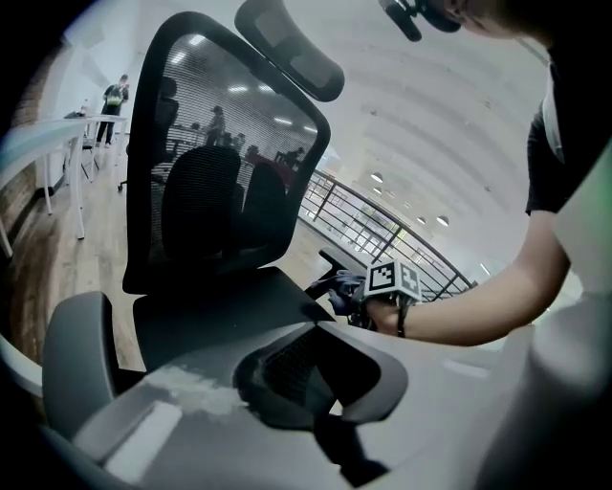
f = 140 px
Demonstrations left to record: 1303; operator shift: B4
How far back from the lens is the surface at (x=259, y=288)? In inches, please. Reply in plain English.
The distance from the camera to the surface at (x=259, y=288) is 17in.
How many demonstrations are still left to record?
There are 1303 demonstrations left to record.
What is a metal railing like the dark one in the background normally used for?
It is normally used to keep people from falling over an edge.
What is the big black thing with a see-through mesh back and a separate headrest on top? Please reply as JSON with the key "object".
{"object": "office chair"}
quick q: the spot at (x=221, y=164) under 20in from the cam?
yes
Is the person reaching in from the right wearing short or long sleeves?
The person is wearing short sleeves.
